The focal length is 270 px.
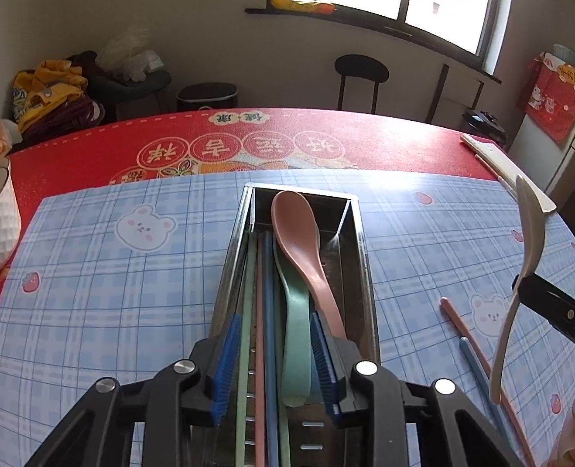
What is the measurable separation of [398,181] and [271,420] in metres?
0.310

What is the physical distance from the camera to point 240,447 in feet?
0.388

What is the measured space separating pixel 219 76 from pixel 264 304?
108.2 cm

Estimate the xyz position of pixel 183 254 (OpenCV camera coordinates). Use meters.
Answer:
(-0.088, 0.017, 0.215)

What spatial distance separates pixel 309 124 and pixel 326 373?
40.3cm

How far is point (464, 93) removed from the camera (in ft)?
3.867

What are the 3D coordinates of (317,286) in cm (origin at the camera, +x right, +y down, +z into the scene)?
(2.0, 3.5, 17.4)

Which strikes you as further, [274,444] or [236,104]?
[236,104]

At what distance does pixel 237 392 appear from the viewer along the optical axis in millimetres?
142

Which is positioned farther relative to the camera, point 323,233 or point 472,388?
point 323,233

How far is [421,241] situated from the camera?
0.258 metres

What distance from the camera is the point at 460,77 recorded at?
1106 millimetres

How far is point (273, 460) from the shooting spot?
4.47 inches

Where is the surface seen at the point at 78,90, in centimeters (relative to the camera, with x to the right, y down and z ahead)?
(-57.2, -41.2, 49.8)

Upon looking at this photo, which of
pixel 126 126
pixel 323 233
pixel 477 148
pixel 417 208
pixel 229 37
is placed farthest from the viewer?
pixel 229 37

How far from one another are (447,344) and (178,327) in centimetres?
21.3

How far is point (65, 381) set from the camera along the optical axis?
0.400 ft

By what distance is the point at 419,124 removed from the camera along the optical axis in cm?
50.9

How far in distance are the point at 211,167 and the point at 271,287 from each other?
0.595 ft

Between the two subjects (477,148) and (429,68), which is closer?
(477,148)

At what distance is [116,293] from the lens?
180 millimetres

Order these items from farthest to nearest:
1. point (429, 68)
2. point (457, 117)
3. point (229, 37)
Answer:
point (457, 117) → point (429, 68) → point (229, 37)

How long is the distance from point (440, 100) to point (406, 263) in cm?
146.4
